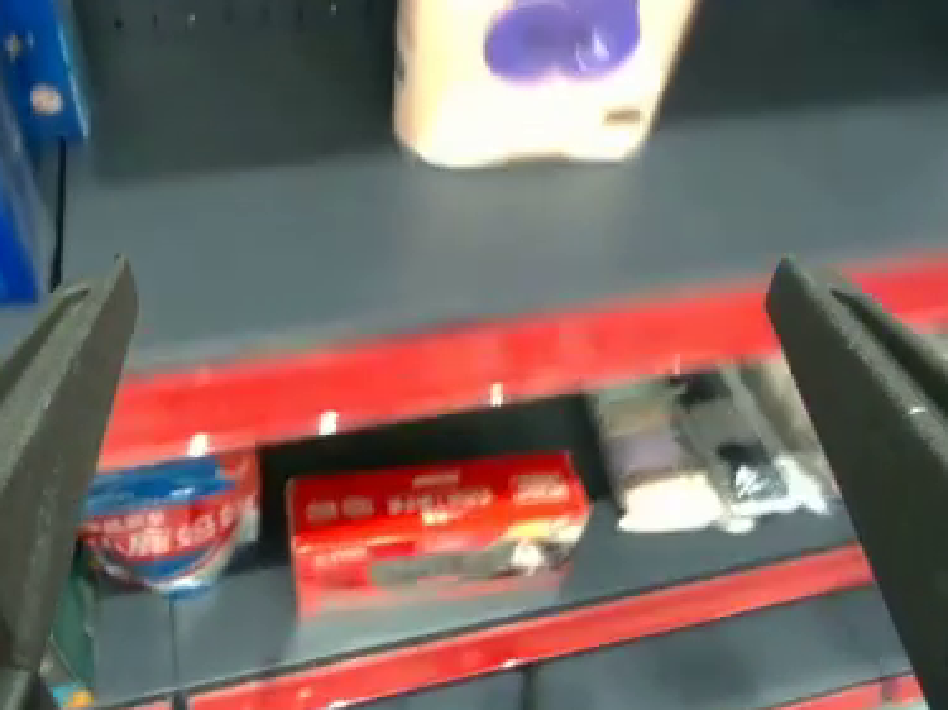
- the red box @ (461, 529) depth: 25.4 in.
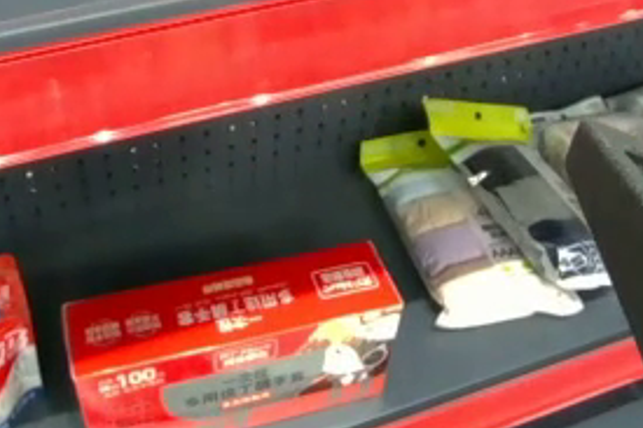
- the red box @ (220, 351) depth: 20.4 in.
